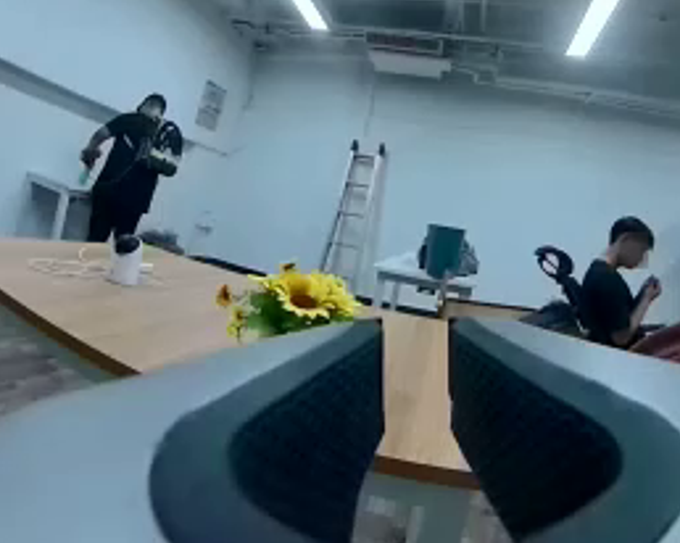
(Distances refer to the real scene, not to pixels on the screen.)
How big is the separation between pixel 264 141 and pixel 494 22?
11.122 ft

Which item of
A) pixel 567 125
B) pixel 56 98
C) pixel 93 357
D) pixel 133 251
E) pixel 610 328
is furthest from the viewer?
pixel 567 125

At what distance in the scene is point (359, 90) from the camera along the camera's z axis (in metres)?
4.783

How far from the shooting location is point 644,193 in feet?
12.588

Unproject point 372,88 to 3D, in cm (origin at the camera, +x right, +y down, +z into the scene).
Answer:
(37.9, -233.2, 472.9)

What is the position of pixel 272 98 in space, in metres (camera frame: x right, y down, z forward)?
(-0.992, -2.300, 5.126)

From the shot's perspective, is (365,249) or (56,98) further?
(365,249)

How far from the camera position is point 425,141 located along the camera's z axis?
180.30 inches

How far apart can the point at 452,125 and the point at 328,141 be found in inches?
63.29

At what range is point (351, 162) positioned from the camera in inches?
188.89

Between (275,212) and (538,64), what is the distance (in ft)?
12.365

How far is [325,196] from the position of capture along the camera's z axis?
495.8 centimetres

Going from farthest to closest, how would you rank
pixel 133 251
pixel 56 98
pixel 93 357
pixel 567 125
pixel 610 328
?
pixel 567 125 → pixel 56 98 → pixel 610 328 → pixel 133 251 → pixel 93 357

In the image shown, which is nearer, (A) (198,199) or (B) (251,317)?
(B) (251,317)

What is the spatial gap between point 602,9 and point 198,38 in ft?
13.708

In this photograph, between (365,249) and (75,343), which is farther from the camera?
(365,249)

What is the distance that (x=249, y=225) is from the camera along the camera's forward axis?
17.278ft

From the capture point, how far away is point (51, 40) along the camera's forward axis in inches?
97.87

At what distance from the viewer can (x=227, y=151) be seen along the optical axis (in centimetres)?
532.1

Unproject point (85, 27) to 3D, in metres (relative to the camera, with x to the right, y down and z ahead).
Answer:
(-2.231, -1.811, 2.688)

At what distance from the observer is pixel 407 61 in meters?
4.076

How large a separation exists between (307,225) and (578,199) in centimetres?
332.1

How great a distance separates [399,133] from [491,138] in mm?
1159
